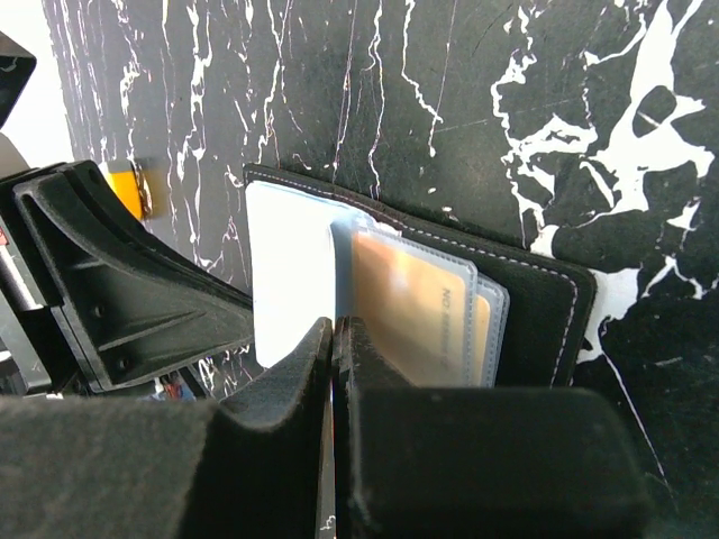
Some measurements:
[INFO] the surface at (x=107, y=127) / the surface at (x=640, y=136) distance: 0.433 metres.
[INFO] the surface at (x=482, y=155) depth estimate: 0.120 metres.
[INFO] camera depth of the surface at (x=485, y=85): 0.114 metres.
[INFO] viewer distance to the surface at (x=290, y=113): 0.181 metres.
